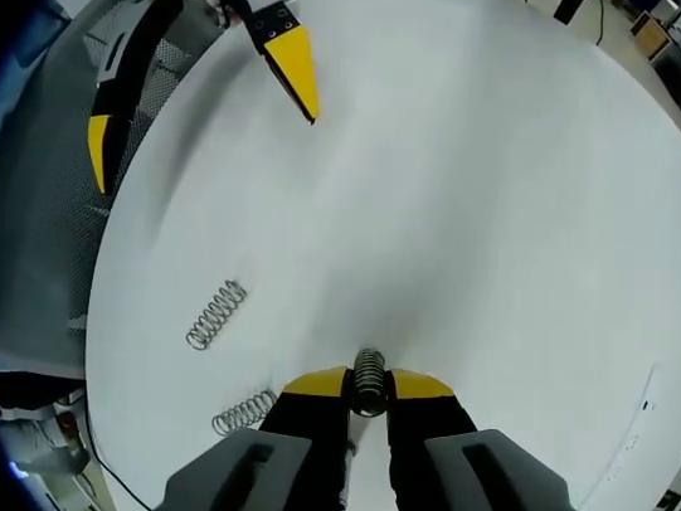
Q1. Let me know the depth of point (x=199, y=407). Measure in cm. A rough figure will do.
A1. Estimated at 15 centimeters.

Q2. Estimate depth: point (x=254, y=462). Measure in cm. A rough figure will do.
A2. Looks like 5 centimeters.

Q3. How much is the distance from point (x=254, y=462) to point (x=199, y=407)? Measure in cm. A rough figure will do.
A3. I'd say 14 centimeters.

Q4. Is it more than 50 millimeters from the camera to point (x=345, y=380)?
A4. yes

